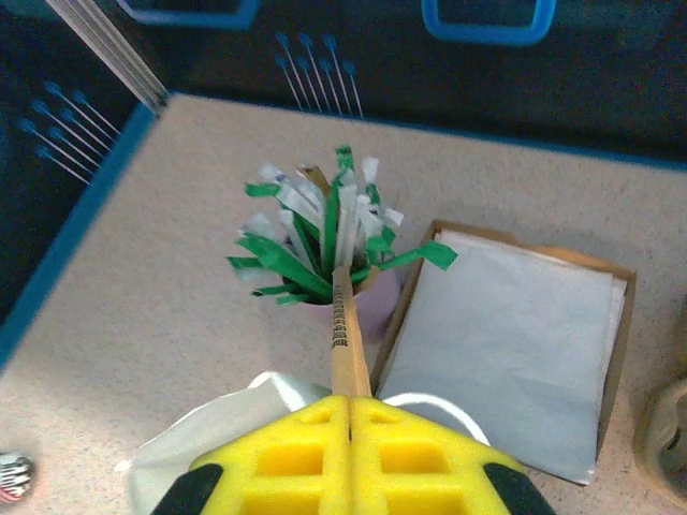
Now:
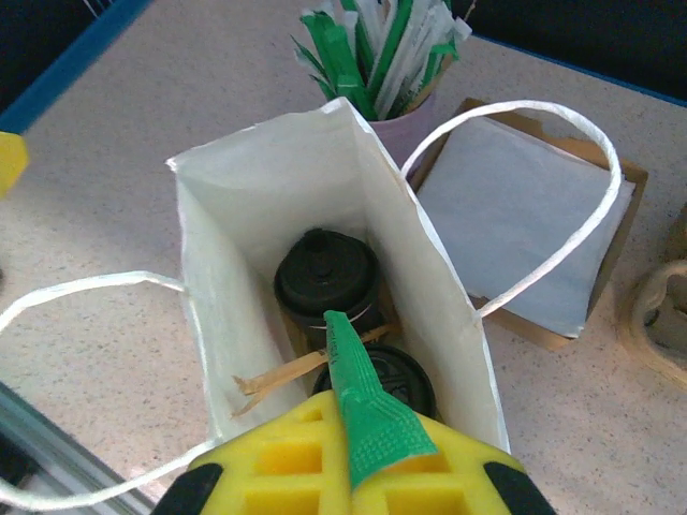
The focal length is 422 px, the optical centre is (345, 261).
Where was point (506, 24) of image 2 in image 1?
[464, 118]
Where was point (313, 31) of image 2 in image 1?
[250, 247]
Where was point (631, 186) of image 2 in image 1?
[622, 284]
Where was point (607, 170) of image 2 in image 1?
[593, 270]
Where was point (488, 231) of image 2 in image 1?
[479, 359]
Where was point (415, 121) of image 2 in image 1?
[374, 288]
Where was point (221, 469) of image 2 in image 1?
on the gripper
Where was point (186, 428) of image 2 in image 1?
out of view
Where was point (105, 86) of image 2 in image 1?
[103, 253]
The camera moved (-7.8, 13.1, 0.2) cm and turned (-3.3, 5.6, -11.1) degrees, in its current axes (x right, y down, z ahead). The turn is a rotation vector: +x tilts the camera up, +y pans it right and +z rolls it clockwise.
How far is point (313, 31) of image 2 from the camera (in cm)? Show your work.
Same point in image 1: (250, 247)
Lens distortion: small
Without the rotation = (250, 247) rotated by (3.3, -5.6, 11.1) degrees = (212, 199)
Shift in y = 199 - 31 = 168 px
Pixels from centre = 199 - 261 = -62 px
Depth = (focal length * move down - pixels from centre * move ahead) / shift = (422 * 13.1 - (-62) * 0.2) / 168 = (5528.2 - (-12.4)) / 168 = 5540.6 / 168 = 33.0 cm
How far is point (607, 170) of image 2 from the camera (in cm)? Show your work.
Same point in image 1: (593, 270)
Lens distortion: small
Without the rotation = (593, 270) rotated by (3.3, -5.6, 11.1) degrees = (536, 287)
Shift in y = 287 - 170 = 117 px
Pixels from centre = 287 - 261 = 26 px
Depth = (focal length * move down - pixels from centre * move ahead) / shift = (422 * 13.1 - 26 * 0.2) / 117 = (5528.2 - 5.2) / 117 = 5523 / 117 = 47.2 cm
